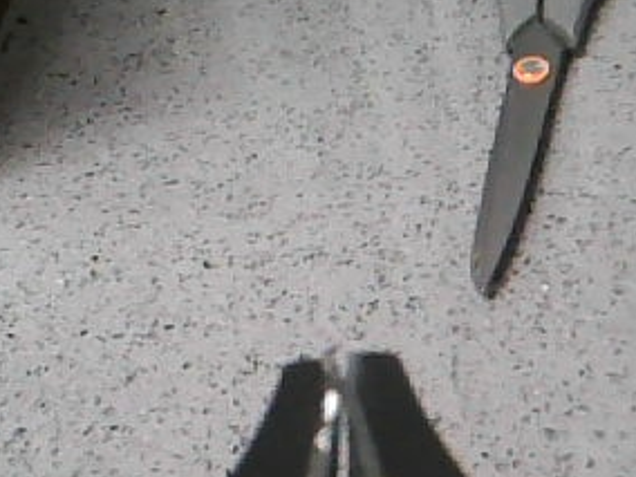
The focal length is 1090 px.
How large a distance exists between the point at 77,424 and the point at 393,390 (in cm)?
19.4

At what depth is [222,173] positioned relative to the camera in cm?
33.5

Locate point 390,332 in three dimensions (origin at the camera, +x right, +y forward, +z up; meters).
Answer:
(0.019, 0.285, -0.024)

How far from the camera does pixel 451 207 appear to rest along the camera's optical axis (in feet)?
1.016

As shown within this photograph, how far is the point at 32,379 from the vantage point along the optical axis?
0.297 metres

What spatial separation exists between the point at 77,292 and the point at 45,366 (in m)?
0.025

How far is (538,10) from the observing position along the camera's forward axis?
1.146 ft

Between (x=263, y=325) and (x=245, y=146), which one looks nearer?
(x=263, y=325)

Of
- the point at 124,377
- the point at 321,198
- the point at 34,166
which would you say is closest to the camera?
the point at 124,377

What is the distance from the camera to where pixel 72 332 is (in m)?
0.305

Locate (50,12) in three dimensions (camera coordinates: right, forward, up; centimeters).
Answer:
(-10.1, 40.9, 8.5)

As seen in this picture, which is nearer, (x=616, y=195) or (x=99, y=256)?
(x=616, y=195)

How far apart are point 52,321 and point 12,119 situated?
0.304ft

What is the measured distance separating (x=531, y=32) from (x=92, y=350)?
0.164m

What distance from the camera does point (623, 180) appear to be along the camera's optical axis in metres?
0.304

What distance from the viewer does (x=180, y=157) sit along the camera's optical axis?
1.127 feet

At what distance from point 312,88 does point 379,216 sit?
0.063 meters

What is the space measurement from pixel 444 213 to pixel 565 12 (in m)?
0.085

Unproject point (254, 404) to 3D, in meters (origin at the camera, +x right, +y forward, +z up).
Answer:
(-0.016, 0.279, -0.041)

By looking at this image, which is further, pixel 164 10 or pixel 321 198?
pixel 164 10

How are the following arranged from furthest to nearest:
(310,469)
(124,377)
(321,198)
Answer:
(321,198), (124,377), (310,469)

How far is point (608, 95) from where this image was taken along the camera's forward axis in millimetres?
327

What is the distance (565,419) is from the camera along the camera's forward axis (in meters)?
0.260
